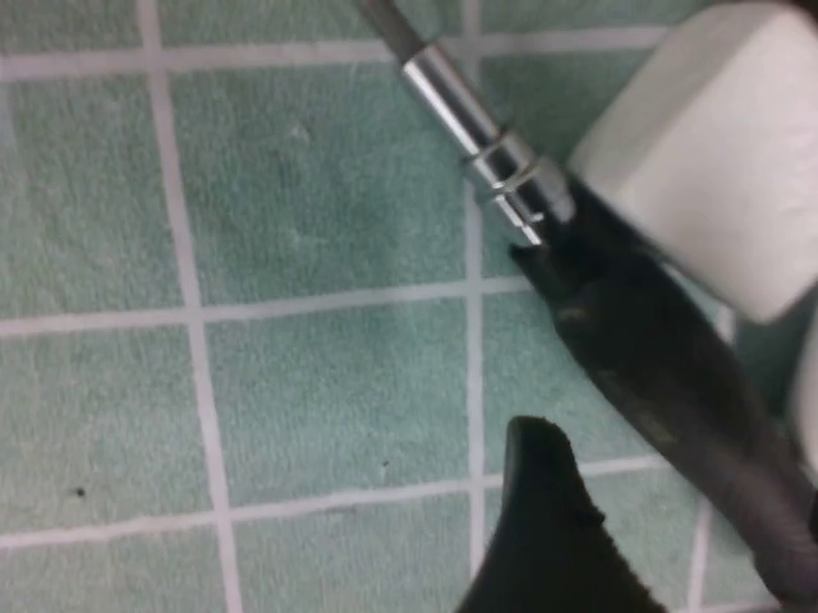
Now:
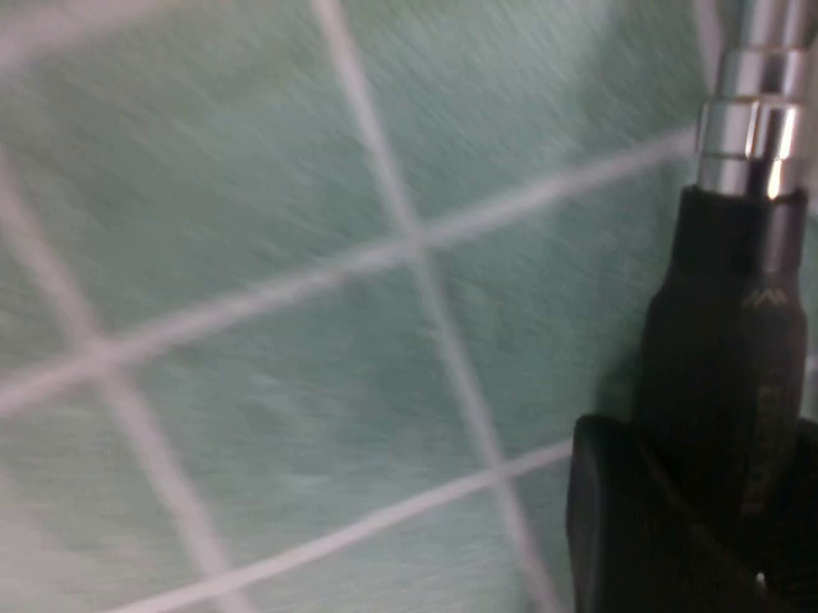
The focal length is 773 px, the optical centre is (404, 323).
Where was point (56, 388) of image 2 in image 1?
[94, 72]
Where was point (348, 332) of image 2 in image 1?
[381, 105]
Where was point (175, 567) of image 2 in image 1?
[155, 289]
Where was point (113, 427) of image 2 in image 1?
[136, 129]
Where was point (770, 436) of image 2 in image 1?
moved
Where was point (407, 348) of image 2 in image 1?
[428, 137]
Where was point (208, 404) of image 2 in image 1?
[233, 134]
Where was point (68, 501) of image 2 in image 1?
[71, 191]
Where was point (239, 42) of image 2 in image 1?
out of view
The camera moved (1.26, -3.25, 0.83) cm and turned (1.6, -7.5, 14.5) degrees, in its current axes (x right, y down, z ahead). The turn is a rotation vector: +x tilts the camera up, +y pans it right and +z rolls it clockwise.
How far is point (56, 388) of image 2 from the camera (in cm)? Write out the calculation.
Same point in image 1: (94, 72)
Lens distortion: small
Corrected for the turn = (94, 72) rotated by (-1.6, 7.5, -14.5) degrees = (160, 175)
Disparity in y = 175 - 388 = -213 px
Pixels from centre = 175 - 323 = -148 px
Depth = (focal length · move down - pixels from centre · move ahead) / disparity = (773 · (-3.25) - (-148) · 0.83) / (-213) = (-2512.25 - (-122.84)) / (-213) = -2389.41 / (-213) = 11.2 cm
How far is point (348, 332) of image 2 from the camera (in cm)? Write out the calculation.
Same point in image 1: (381, 105)
Lens distortion: small
Corrected for the turn = (381, 105) rotated by (-1.6, 7.5, -14.5) degrees = (430, 128)
Disparity in y = 128 - 332 = -204 px
Pixels from centre = 128 - 323 = -195 px
Depth = (focal length · move down - pixels from centre · move ahead) / disparity = (773 · (-3.25) - (-195) · 0.83) / (-204) = (-2512.25 - (-161.85)) / (-204) = -2350.4 / (-204) = 11.5 cm
